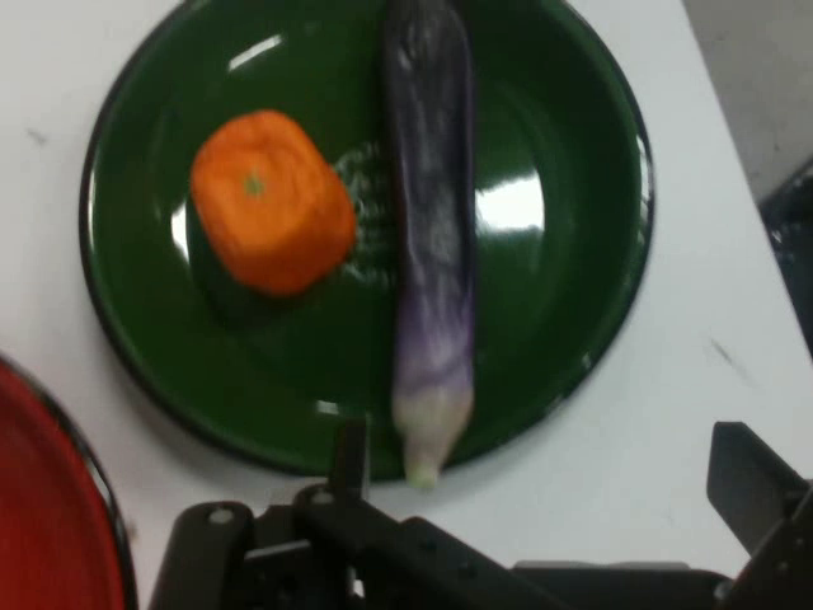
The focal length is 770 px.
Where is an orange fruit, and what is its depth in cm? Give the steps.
Pixel: (269, 205)
Opposite edges: (218, 129), (321, 279)
Span in pixels = sqrt((321 - 218)^2 + (279 - 129)^2) = 182 px
True span ≈ 6.9 cm
Depth = focal length * true span / span in pixels = 770 * 6.9 / 182 = 29.2 cm
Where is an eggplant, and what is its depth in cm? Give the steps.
Pixel: (431, 229)
Opposite edges: (402, 243), (474, 242)
Span in pixels = sqrt((474 - 402)^2 + (243 - 242)^2) = 72 px
True span ≈ 2.7 cm
Depth = focal length * true span / span in pixels = 770 * 2.7 / 72 = 28.9 cm
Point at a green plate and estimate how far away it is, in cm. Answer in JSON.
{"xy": [559, 127], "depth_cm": 32.7}
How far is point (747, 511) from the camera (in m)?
0.146
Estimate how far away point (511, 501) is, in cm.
30.0
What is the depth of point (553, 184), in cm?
32.5
